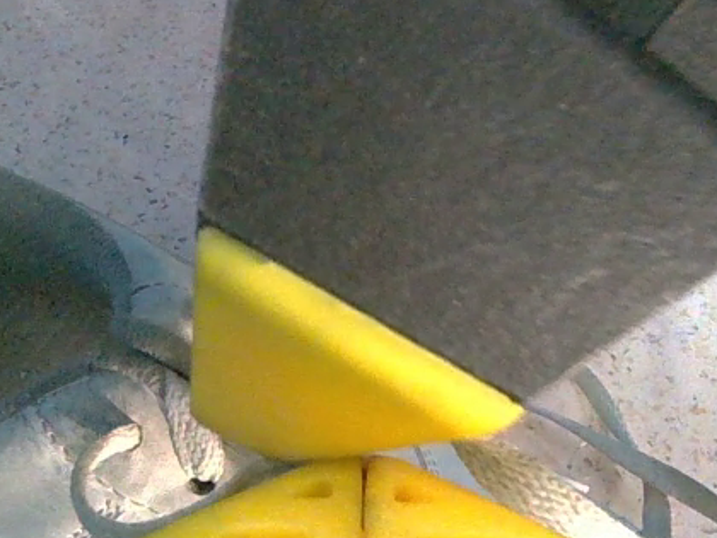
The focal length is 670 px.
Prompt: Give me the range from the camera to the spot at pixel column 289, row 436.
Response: 3.3 inches

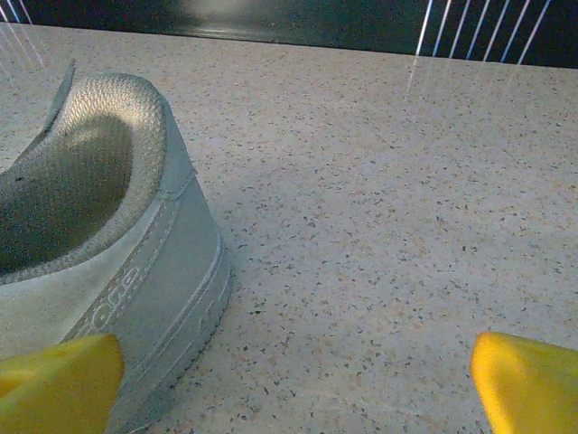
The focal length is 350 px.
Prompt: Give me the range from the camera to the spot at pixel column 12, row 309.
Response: 3.8 inches

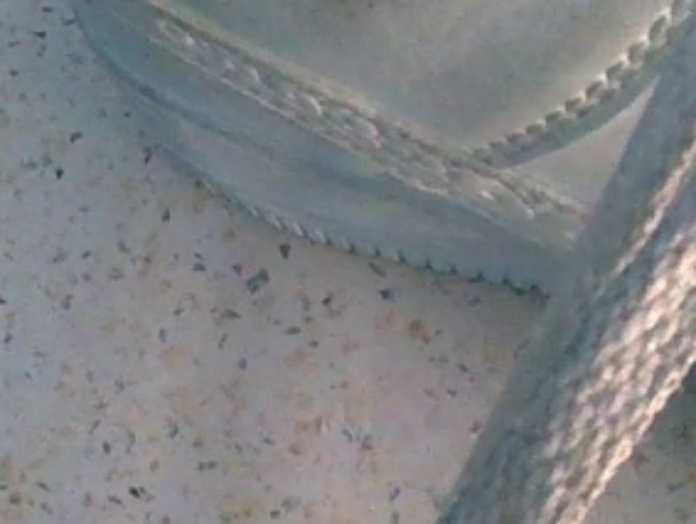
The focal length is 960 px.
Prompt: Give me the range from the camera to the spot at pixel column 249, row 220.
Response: 7.4 inches

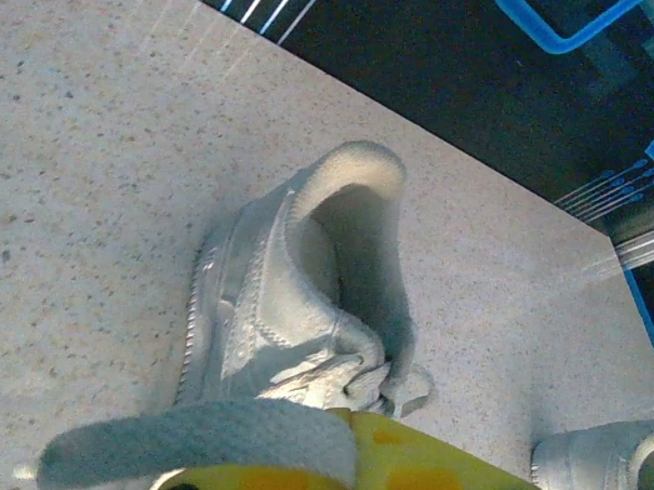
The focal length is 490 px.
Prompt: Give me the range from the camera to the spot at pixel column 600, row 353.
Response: 24.2 inches

